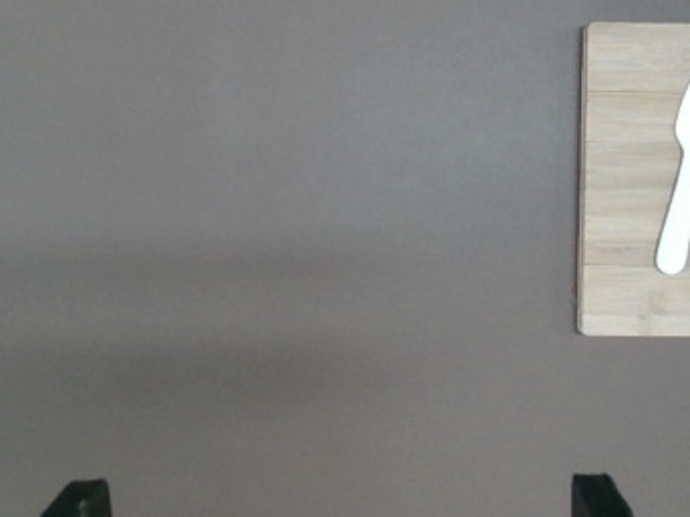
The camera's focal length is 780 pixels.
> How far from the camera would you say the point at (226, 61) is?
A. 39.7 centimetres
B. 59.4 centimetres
B
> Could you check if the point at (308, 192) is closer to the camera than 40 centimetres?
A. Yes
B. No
B
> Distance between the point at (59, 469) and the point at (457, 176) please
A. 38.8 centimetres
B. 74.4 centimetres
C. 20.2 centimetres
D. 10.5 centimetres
A
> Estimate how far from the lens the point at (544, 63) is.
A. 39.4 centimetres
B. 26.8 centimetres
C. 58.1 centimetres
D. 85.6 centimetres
C
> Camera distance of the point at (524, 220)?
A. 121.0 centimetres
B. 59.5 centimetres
B
